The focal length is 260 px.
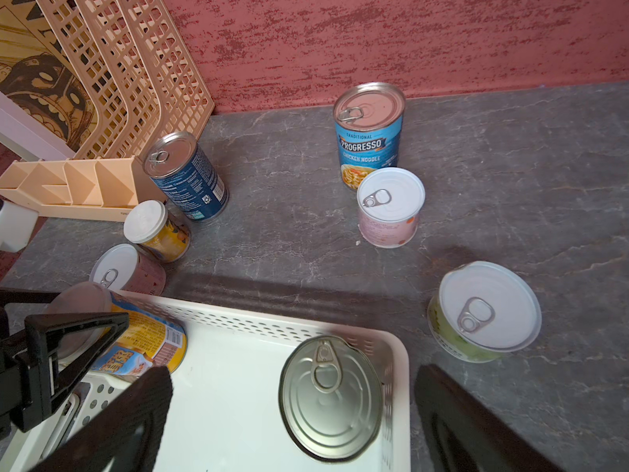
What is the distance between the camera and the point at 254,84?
54.8cm

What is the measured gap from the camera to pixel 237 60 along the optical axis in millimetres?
510

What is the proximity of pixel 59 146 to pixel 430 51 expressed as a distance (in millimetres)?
676

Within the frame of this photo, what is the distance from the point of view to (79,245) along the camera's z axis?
46.2cm

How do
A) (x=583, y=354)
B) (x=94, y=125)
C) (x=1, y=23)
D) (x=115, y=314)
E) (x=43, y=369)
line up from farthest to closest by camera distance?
(x=94, y=125), (x=1, y=23), (x=583, y=354), (x=115, y=314), (x=43, y=369)

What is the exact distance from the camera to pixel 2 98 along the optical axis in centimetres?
37.3

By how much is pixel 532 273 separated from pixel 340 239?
0.21m

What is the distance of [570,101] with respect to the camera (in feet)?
1.38

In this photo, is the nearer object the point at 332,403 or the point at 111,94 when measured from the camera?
the point at 332,403

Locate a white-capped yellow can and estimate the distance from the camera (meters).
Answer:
[152, 227], 0.349 meters

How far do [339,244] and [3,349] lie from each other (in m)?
0.32

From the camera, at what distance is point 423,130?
0.45 metres

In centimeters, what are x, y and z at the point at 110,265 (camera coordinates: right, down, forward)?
(-29.0, 3.9, 34.8)

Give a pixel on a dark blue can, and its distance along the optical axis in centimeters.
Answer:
[189,183], 36.7 centimeters

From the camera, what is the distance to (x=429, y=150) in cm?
42.6

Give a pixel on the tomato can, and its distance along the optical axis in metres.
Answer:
(330, 409), 0.188 metres

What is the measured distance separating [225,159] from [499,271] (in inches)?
17.96

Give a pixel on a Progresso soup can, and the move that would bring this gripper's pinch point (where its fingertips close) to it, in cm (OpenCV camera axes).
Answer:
(369, 135), offset (7.2, -16.0, 22.2)

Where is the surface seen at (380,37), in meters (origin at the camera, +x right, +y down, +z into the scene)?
(0.107, -0.306, 0.446)

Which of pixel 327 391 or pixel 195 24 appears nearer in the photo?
pixel 327 391

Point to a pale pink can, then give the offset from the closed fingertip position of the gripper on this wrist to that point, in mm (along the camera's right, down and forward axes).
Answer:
(390, 208), offset (95, -79, 220)

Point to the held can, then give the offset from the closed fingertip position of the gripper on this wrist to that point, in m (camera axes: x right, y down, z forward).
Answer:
[147, 333], offset (-0.170, 0.048, 0.172)

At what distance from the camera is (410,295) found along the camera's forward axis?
325 mm
